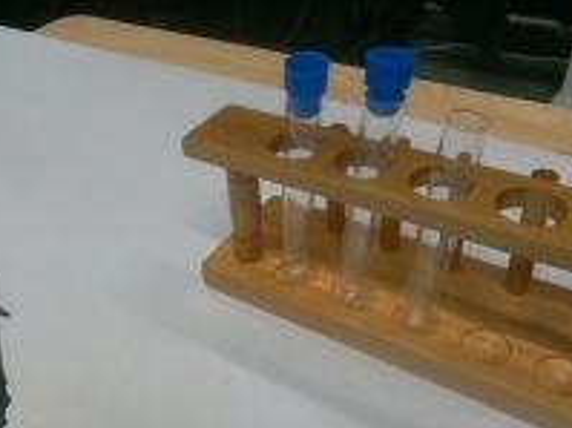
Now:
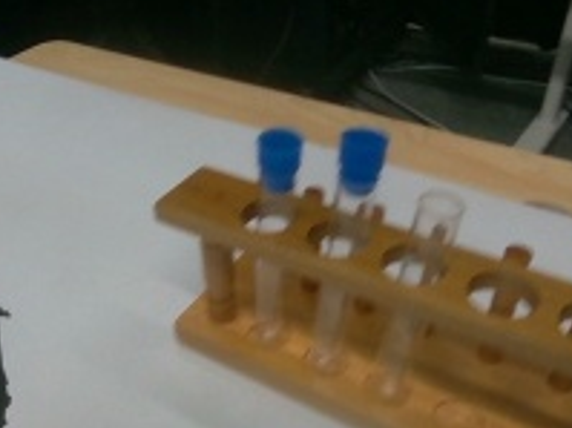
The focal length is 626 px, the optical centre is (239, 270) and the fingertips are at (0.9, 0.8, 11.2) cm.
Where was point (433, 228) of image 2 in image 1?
[458, 154]
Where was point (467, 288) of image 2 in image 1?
[495, 202]
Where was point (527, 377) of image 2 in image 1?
[555, 306]
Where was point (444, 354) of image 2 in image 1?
[470, 286]
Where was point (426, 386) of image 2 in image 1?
[454, 315]
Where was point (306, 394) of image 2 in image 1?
[333, 328]
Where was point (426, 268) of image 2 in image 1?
[453, 188]
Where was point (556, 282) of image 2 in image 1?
out of view
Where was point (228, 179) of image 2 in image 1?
[254, 113]
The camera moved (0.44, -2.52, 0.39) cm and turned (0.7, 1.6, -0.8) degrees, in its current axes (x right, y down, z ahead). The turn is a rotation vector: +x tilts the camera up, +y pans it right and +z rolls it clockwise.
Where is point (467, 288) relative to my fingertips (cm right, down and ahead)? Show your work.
Match in image 1: (495, 202)
Lens distortion: small
Corrected for the turn = (495, 202) rotated by (-0.7, -1.6, 0.8) degrees = (475, 214)
Parallax in y = 214 - 288 = -74 px
Pixels from centre = 214 - 270 = -56 px
Depth = (focal length * move down - pixels from centre * move ahead) / parallax = (626 * (-2.52) - (-56) * 0.39) / (-74) = (-1577.52 - (-21.84)) / (-74) = -1555.68 / (-74) = 21.0 cm
Right of the camera = (x - centre x) * depth / focal length = (467 - 239) * 21.0 / 626 = 7.6 cm
Down from the camera = (y - centre y) * depth / focal length = (288 - 270) * 21.0 / 626 = 0.6 cm
Offset = (right, down, depth) - fingertips = (7.6, 0.6, 21.0) - (0.9, 0.8, 11.2) = (6.7, -0.2, 9.8) cm
Between the fingers? no
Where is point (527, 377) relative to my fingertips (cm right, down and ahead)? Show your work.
Match in image 1: (555, 306)
Lens distortion: small
Corrected for the turn = (555, 306) rotated by (-0.7, -1.6, 0.8) degrees = (533, 317)
Parallax in y = 317 - 377 = -60 px
Pixels from centre = 317 - 270 = 47 px
Depth = (focal length * move down - pixels from centre * move ahead) / parallax = (626 * (-2.52) - 47 * 0.39) / (-60) = (-1577.52 - 18.33) / (-60) = -1595.85 / (-60) = 26.6 cm
Right of the camera = (x - centre x) * depth / focal length = (527 - 239) * 26.6 / 626 = 12.2 cm
Down from the camera = (y - centre y) * depth / focal length = (377 - 270) * 26.6 / 626 = 4.5 cm
Offset = (right, down, depth) - fingertips = (12.2, 4.5, 26.6) - (0.9, 0.8, 11.2) = (11.3, 3.7, 15.4) cm
Between the fingers? no
